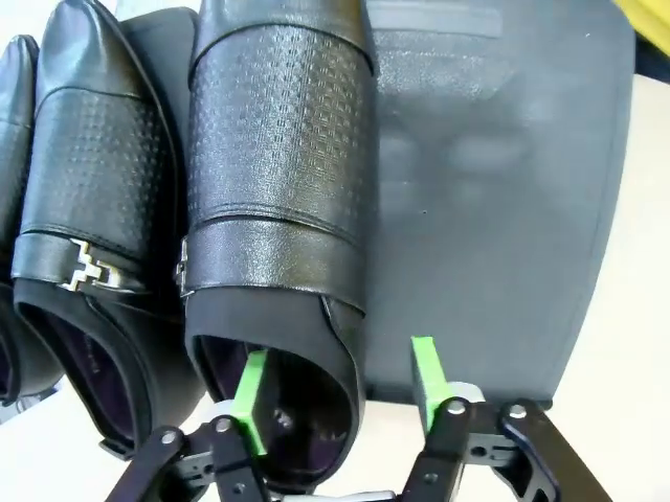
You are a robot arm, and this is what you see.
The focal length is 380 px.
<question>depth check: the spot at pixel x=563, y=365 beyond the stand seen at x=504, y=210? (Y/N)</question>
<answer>Y</answer>
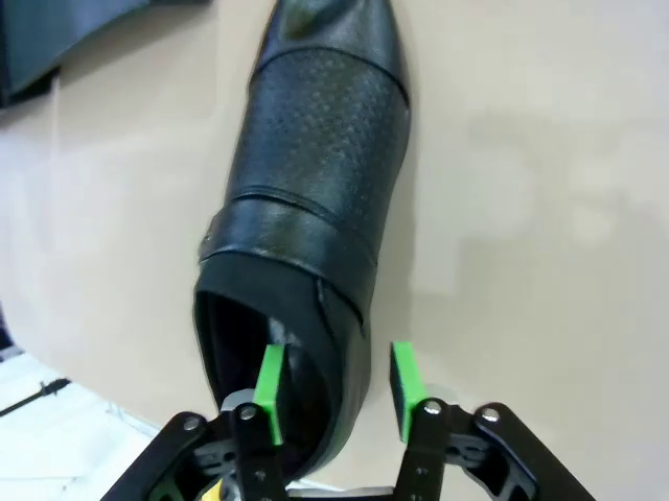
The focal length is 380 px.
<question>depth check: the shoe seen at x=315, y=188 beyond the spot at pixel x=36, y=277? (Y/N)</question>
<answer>N</answer>
